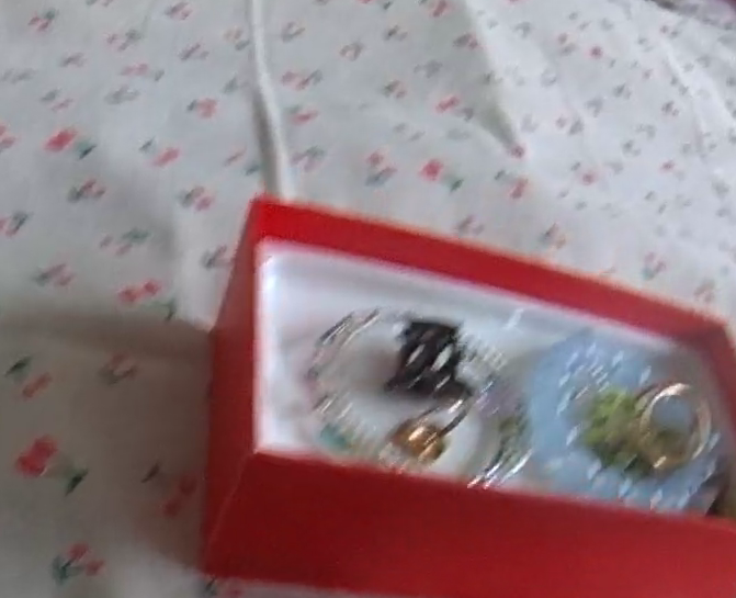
[request] Not the pixel distance, the real one: how far is the surface at [24, 539] from the surface at [69, 155]? No need to be exact. Don't use digits.
[reply] one hundred sixty-eight millimetres
[request] Is the surface at [471, 591] or the surface at [109, 218] the nearer one?
[reply] the surface at [471, 591]
[request] Which is further off, the surface at [647, 181] or the surface at [69, 155]?
[reply] the surface at [647, 181]
[request] Work out whether the surface at [24, 539] or the surface at [589, 458] is the more distant one.
[reply] the surface at [589, 458]
